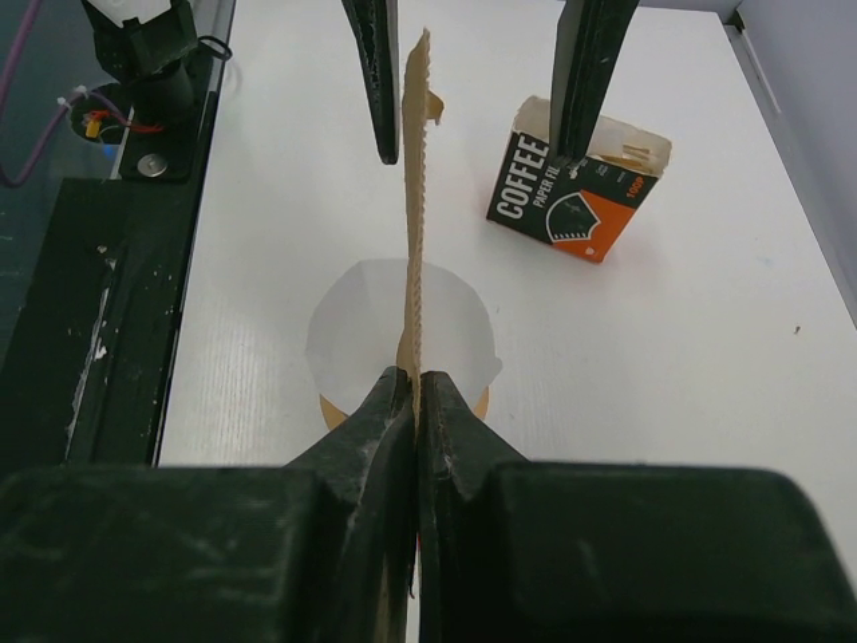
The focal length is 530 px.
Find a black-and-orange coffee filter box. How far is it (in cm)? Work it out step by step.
Pixel: (579, 208)
Edge pixels: (505, 154), (640, 204)
Size in the image = √((640 − 505)² + (204 − 154)²) = 144 px
Actual size ≈ 13.2 cm
Distance = focal length × actual size ÷ size in the image = 530 × 13.2 ÷ 144 = 48.6 cm
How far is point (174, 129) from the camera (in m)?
0.572
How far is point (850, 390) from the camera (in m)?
0.528
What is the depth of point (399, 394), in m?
0.121
